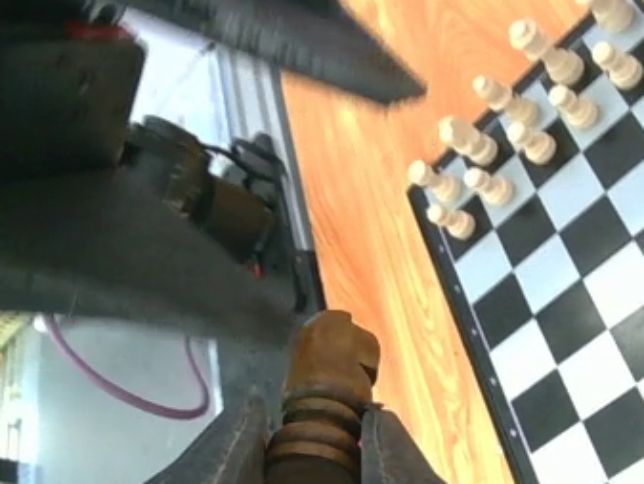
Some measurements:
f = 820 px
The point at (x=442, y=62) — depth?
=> Somewhere near 57.8 cm.
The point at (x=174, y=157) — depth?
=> Somewhere near 58.5 cm.
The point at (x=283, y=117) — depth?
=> Somewhere near 72.5 cm.
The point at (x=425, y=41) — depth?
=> Somewhere near 60.3 cm.
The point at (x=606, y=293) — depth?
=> Somewhere near 38.8 cm.
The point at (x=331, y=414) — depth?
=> Somewhere near 13.5 cm.
